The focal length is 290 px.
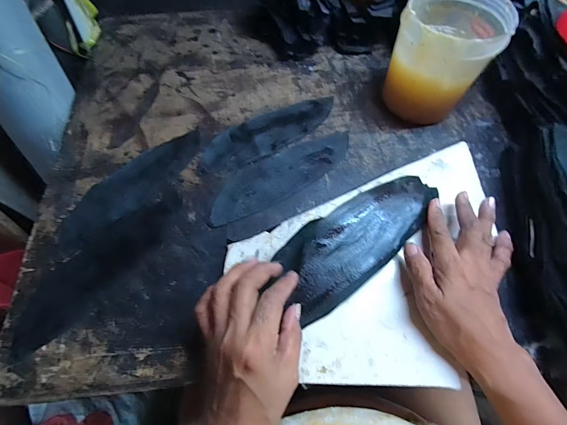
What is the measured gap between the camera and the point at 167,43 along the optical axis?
20.06 inches

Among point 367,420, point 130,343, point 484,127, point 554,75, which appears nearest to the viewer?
point 367,420

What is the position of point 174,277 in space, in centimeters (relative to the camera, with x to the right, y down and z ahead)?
(-12.2, 7.3, 32.7)

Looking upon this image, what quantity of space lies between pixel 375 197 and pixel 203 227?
0.20m

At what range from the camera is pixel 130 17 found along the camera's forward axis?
0.55 metres

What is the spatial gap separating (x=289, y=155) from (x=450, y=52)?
0.22 metres

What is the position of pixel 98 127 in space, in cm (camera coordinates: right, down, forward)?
(-26.7, -12.2, 42.2)

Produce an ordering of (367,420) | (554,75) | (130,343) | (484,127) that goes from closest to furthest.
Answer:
(367,420)
(130,343)
(554,75)
(484,127)

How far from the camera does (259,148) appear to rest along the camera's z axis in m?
0.41

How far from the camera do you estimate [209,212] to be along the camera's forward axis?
36.2cm

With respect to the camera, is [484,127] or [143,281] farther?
[484,127]

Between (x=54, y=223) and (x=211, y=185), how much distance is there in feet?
0.63

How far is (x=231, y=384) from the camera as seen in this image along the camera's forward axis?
0.20 metres

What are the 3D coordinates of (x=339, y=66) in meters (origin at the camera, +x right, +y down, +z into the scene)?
(0.092, -0.241, 0.482)

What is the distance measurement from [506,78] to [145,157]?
51.2cm

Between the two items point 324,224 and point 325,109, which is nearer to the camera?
point 324,224

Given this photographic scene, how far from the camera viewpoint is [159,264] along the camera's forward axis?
33.1cm

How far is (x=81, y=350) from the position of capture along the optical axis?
292 millimetres

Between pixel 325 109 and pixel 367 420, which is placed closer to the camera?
pixel 367 420

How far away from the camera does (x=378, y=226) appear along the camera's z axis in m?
0.30

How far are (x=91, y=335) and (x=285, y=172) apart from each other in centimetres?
28.1

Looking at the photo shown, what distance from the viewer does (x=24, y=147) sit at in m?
0.48

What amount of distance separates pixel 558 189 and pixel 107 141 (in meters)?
0.54
